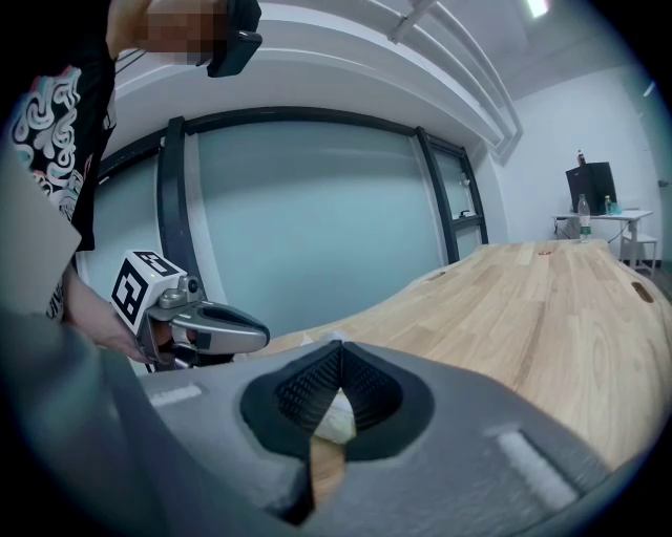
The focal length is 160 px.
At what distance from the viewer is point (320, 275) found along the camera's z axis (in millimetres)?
828

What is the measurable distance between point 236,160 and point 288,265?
0.610 m

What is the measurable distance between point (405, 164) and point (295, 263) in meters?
1.127

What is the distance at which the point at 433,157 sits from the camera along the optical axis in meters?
1.067

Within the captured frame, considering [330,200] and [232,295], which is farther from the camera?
[330,200]

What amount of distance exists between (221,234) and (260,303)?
14.97 inches

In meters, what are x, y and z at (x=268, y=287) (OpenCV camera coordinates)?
(-0.341, 0.117, 0.726)

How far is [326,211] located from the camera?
836mm

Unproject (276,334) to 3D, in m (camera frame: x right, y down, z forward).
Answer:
(-0.314, 0.357, 0.737)

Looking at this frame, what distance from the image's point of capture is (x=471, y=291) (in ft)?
1.256

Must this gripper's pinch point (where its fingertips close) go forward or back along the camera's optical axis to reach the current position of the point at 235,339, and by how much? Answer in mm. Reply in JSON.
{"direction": "forward", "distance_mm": 39}

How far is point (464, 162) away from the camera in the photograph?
144.3 centimetres

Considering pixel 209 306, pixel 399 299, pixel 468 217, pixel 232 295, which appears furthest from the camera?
pixel 468 217

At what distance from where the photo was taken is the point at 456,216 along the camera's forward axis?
138.7cm

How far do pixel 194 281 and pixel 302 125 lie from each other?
104.3 cm

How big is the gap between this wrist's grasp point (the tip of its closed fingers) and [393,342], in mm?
245

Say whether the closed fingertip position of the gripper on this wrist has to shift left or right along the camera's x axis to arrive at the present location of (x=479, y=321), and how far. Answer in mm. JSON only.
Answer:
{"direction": "right", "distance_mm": 296}

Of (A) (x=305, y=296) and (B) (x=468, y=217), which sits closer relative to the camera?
(A) (x=305, y=296)

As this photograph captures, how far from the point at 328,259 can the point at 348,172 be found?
544mm

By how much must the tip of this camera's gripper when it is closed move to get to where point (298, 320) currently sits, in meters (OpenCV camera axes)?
(-0.200, 0.241, 0.676)

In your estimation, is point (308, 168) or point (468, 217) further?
point (468, 217)

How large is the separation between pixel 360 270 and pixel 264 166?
777 millimetres

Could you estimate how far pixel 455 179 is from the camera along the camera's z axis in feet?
4.654

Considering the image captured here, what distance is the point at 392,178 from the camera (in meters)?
1.023

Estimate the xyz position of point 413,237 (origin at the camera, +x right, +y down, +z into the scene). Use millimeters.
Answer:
(546, -192, 1101)

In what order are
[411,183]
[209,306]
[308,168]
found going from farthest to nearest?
[411,183]
[308,168]
[209,306]

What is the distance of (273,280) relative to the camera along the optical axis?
737 millimetres
